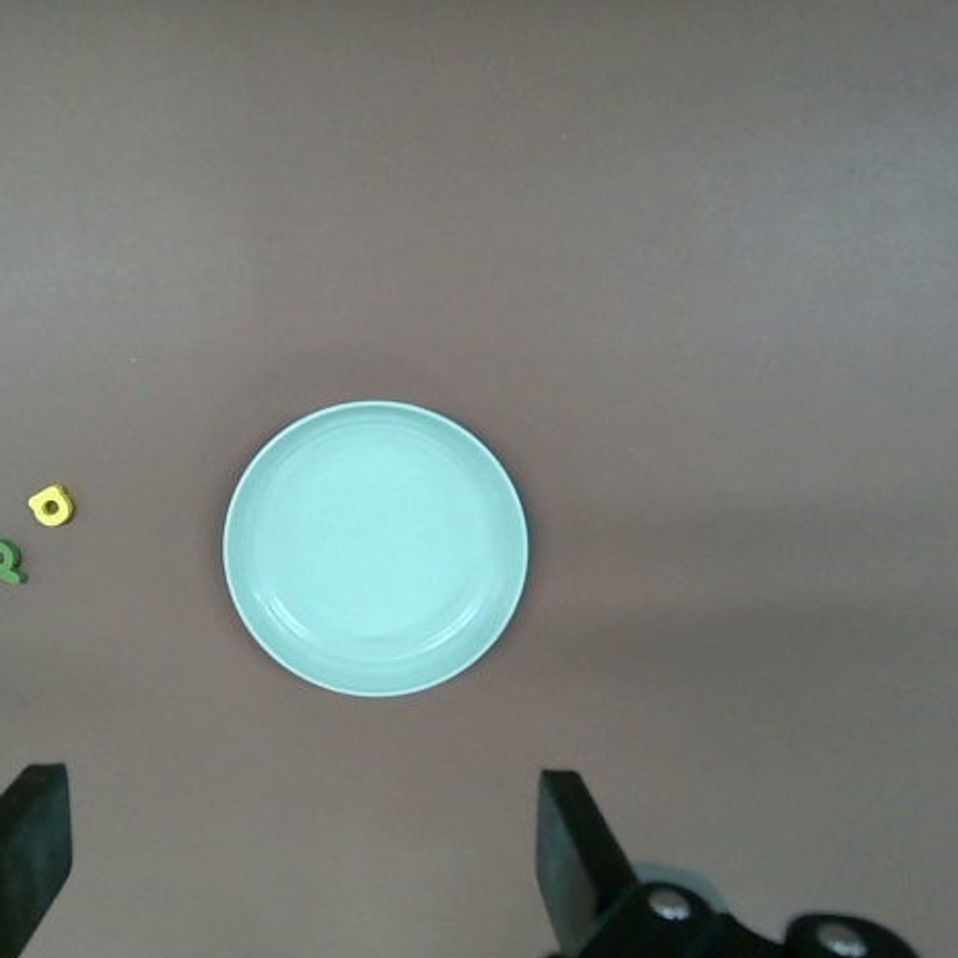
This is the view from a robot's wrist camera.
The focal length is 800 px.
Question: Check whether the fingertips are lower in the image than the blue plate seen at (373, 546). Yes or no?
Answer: yes

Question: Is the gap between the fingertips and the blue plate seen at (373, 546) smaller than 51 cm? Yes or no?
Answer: yes

